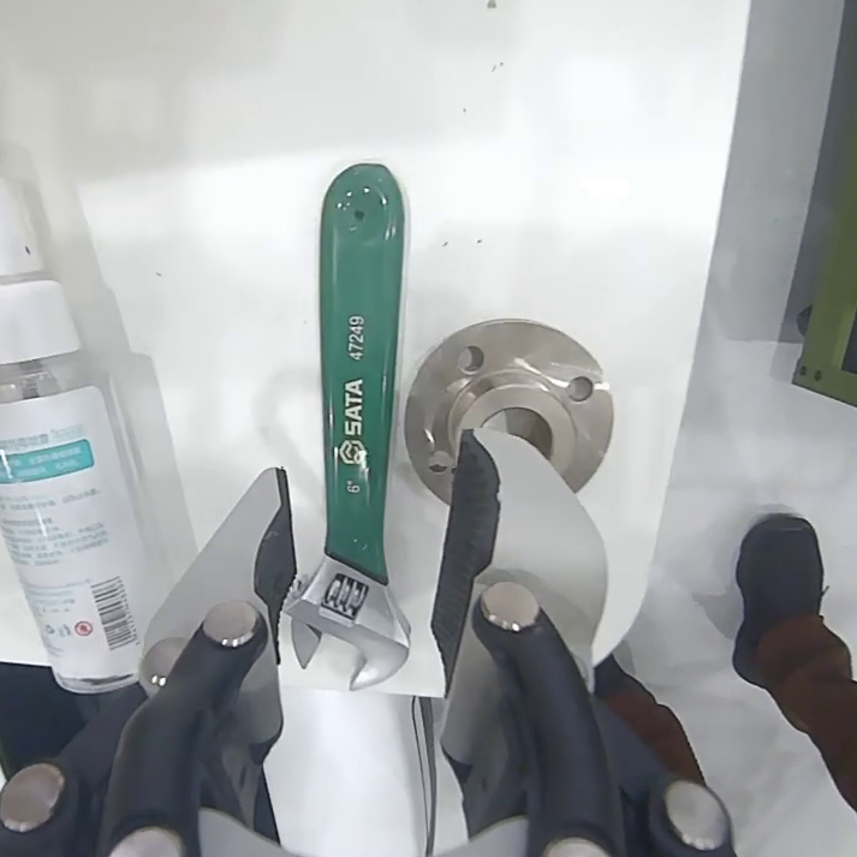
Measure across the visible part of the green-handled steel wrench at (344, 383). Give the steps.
Actual span ≈ 13.3 cm
Opposite edges: (341, 172), (348, 641)
Apparent span = sqrt((348 - 341)^2 + (641 - 172)^2) = 469 px
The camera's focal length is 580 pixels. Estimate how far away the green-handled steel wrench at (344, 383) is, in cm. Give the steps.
Distance = focal length * actual span / apparent span = 580 * 13.3 / 469 = 16.4 cm
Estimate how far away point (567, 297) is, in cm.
14.9
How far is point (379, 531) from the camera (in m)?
0.173
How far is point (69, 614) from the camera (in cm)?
15.7
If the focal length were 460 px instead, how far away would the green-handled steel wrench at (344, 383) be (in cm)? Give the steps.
Distance = focal length * actual span / apparent span = 460 * 13.3 / 469 = 13.0 cm
